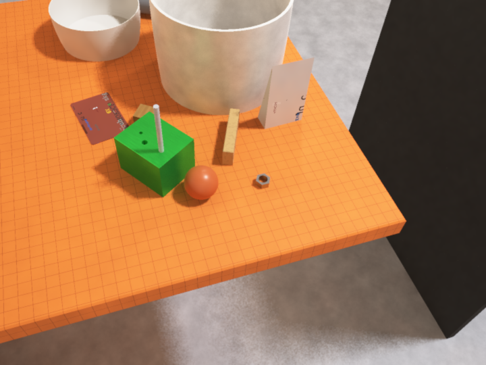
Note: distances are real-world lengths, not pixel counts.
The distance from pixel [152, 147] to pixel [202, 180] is 6.7cm.
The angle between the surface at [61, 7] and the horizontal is 86 deg.
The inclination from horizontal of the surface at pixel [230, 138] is 0 deg.
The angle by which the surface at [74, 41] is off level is 85 deg.
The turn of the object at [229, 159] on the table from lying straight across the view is 84 deg.
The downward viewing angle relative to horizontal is 52 deg.
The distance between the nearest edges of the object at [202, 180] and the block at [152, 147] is 1.0cm.
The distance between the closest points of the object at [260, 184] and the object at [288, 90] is 8.4cm.
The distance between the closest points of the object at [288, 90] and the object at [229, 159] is 2.8cm.
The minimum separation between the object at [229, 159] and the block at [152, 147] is 3.4cm.
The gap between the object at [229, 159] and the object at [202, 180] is 3.1cm.
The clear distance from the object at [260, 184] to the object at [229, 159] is 3.6cm.
